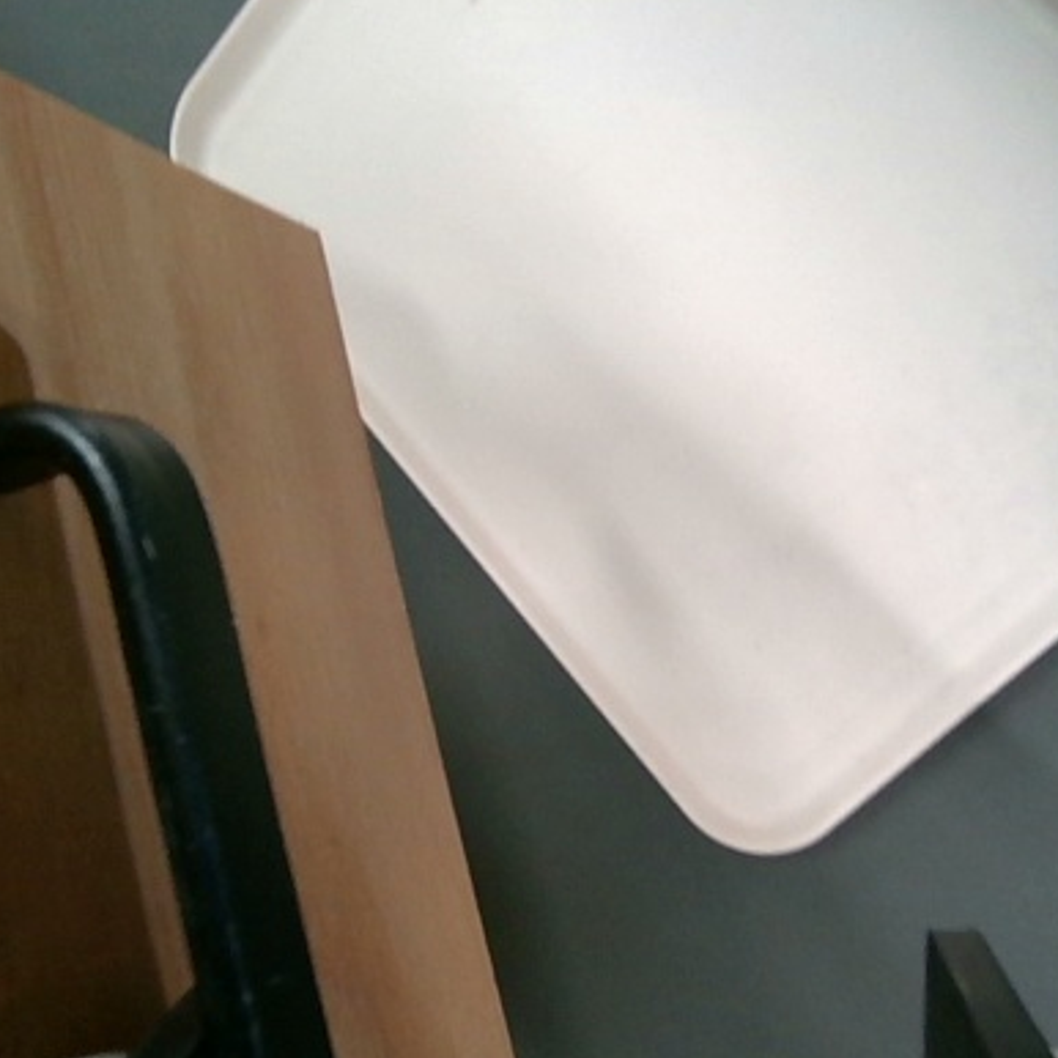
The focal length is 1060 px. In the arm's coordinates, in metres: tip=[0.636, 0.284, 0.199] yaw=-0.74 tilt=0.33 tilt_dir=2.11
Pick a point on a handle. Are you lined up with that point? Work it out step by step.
Handle: at (193, 724)
Going straight down, the gripper lands at: (844, 716)
Gap right in the picture: about -0.029 m
Gap up in the picture: about 0.040 m
Picture right, in the arm's axes = (cos(yaw), sin(yaw)) = (cos(-0.74), sin(-0.74)) = (0.738, -0.674)
Picture up, in the arm's axes = (-sin(yaw), cos(yaw)) = (0.674, 0.738)
Move = gap right * picture right + gap up * picture up = -0.029 * (0.738, -0.674) + 0.040 * (0.674, 0.738) = (0.006, 0.049) m
New position = tip + move = (0.636, 0.284) + (0.006, 0.049) = (0.642, 0.333) m
Distance to move = sqrt(0.006^2 + 0.049^2) = 0.049 m
Lined up (within 0.02 m)? 0.049 >= 0.02, so no
